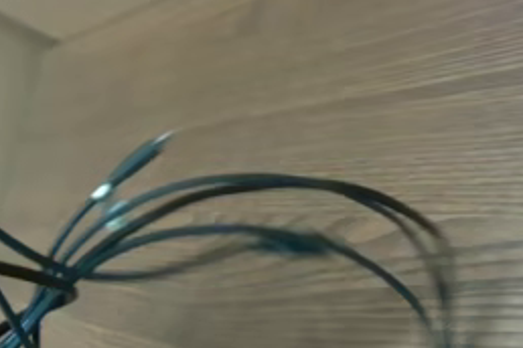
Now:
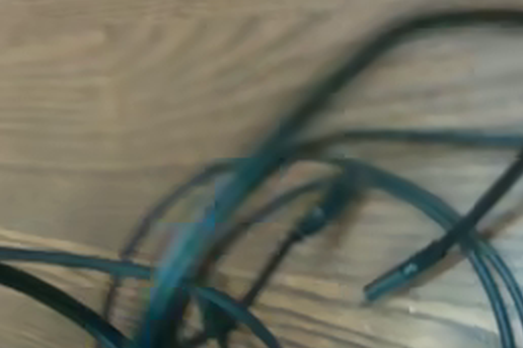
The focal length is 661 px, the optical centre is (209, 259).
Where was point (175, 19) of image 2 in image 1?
[231, 211]
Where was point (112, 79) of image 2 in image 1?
[196, 245]
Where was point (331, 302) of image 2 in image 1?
out of view
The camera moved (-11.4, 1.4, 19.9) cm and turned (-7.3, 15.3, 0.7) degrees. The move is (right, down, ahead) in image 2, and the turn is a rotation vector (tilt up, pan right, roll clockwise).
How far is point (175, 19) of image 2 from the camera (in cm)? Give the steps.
Match in image 1: (231, 211)
Lens distortion: small
Corrected for the turn = (231, 211) rotated by (7.3, -15.3, -0.7) degrees = (49, 123)
Parallax in x = 49 - 175 = -126 px
Pixels from centre = 49 - 209 = -160 px
Depth = (focal length * move right - pixels from centre * move ahead) / parallax = (661 * (-11.4) - (-160) * 19.9) / (-126) = (-7535.4 - (-3184)) / (-126) = -4351.4 / (-126) = 34.5 cm
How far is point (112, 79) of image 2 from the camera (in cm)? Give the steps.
Match in image 1: (196, 245)
Lens distortion: small
Corrected for the turn = (196, 245) rotated by (7.3, -15.3, -0.7) degrees = (12, 158)
Parallax in x = 12 - 112 = -100 px
Pixels from centre = 12 - 209 = -197 px
Depth = (focal length * move right - pixels from centre * move ahead) / parallax = (661 * (-11.4) - (-197) * 19.9) / (-100) = (-7535.4 - (-3920.3)) / (-100) = -3615.1 / (-100) = 36.2 cm
